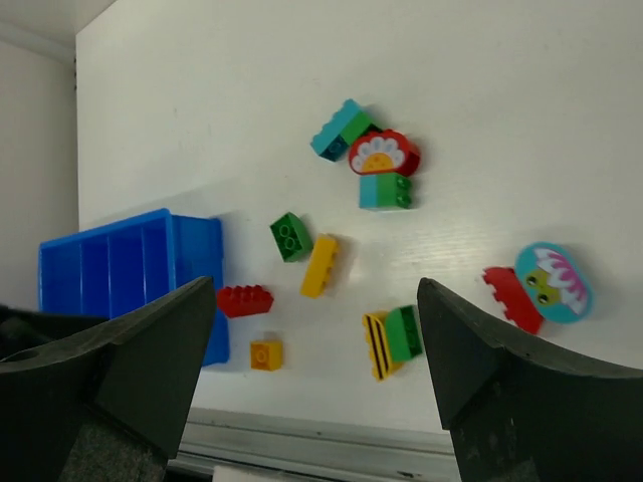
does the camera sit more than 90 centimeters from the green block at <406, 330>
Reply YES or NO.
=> NO
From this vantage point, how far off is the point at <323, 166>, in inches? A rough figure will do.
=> 17
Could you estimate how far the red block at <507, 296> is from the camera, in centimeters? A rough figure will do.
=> 31
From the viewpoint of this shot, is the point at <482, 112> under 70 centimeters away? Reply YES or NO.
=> YES
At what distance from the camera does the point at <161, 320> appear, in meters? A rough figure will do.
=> 0.10
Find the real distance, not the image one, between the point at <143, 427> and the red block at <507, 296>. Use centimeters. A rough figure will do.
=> 28
